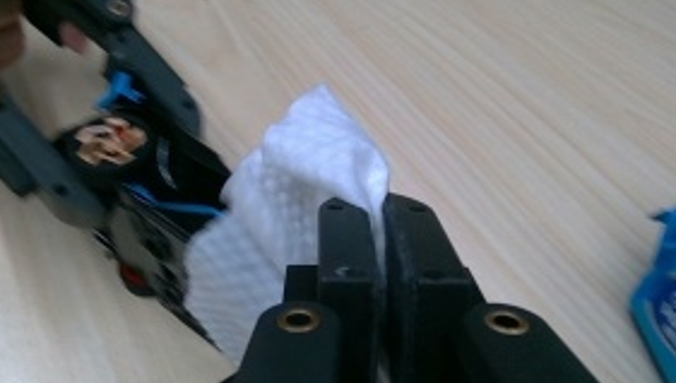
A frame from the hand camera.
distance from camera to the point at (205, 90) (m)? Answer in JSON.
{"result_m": 0.250}

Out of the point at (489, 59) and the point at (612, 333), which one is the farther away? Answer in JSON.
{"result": "point at (489, 59)"}

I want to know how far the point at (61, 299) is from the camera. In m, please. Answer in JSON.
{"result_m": 0.171}

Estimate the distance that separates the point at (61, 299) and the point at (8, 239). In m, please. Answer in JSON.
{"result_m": 0.034}

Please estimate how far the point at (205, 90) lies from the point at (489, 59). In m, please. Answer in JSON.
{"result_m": 0.158}

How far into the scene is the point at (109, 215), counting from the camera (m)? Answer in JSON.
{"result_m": 0.144}

